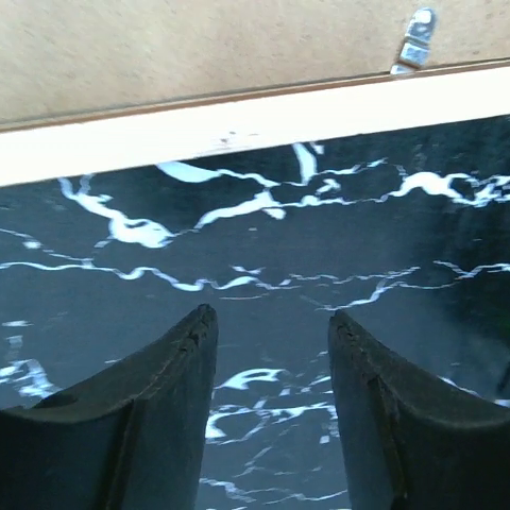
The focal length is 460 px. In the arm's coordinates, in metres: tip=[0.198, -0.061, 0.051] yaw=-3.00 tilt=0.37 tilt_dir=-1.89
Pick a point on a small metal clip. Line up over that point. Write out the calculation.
Small metal clip: at (420, 32)
Spot straight below the gripper: (256, 257)
Error right in the picture ≈ 0.049 m
Error up in the picture ≈ 0.080 m
Picture right, in the arm's axes = (cos(yaw), sin(yaw)) = (cos(-3.00), sin(-3.00)) = (-0.990, -0.141)
Picture up, in the arm's axes = (-sin(yaw), cos(yaw)) = (0.141, -0.990)
Move = error right * picture right + error up * picture up = 0.049 * (-0.990, -0.141) + 0.080 * (0.141, -0.990) = (-0.037, -0.086) m
Target = tip + move = (0.198, -0.061) + (-0.037, -0.086) = (0.161, -0.147) m
Length of the move = sqrt((-0.037)^2 + (-0.086)^2) = 0.094 m
Lined up before moving (within 0.02 m)? 0.094 >= 0.02, so no
